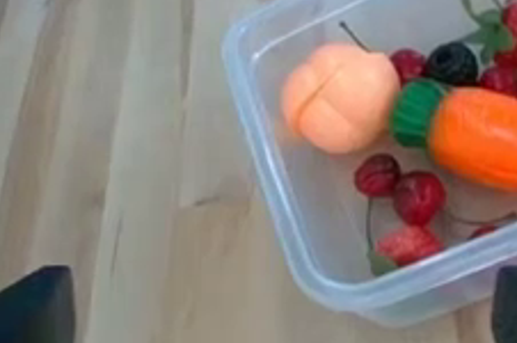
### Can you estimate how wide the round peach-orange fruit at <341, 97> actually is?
~5.1 cm

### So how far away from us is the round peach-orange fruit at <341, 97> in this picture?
~33.6 cm

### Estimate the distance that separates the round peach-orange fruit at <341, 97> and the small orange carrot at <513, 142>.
~7.7 cm

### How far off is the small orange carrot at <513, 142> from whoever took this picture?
~29.8 cm

